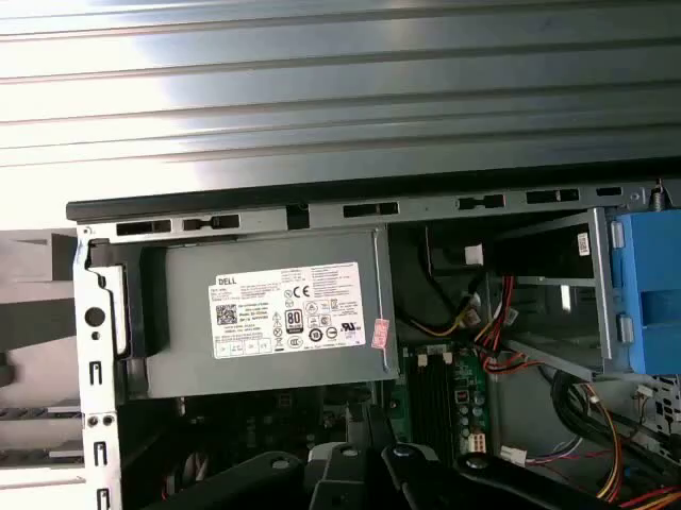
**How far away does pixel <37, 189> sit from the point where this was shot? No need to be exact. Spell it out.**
three hundred seventy-four millimetres

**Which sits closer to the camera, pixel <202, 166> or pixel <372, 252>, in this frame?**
pixel <372, 252>

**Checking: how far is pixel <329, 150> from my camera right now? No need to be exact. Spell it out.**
three hundred seventy-eight millimetres

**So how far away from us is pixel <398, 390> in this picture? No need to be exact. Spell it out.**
three hundred fifty-four millimetres

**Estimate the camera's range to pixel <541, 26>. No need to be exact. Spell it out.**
three hundred eighty-four millimetres

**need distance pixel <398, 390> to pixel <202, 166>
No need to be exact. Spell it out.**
two hundred sixty-one millimetres

